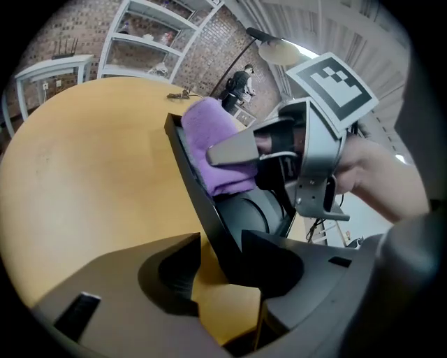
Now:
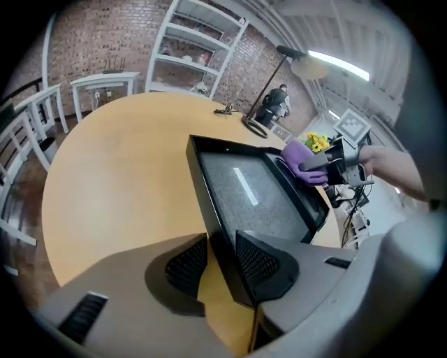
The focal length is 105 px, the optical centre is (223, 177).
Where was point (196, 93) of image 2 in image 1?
[155, 75]
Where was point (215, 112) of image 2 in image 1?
[168, 96]
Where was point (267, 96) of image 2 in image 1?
[230, 79]
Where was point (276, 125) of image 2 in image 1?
[240, 110]
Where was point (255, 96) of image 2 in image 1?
[219, 78]
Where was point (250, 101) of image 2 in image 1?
[214, 84]
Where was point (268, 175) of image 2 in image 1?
hidden
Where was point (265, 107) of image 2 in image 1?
[227, 90]
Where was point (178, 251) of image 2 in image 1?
on the gripper
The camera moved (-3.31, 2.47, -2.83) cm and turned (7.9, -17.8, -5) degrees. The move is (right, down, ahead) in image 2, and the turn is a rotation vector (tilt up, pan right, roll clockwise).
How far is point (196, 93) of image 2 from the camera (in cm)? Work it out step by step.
Match in image 1: (155, 75)
Lens distortion: too large to triangulate
Depth ~ 133.3 cm
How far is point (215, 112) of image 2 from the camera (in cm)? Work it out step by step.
Match in image 1: (168, 96)
Lens distortion: too large to triangulate
Depth ~ 42.4 cm
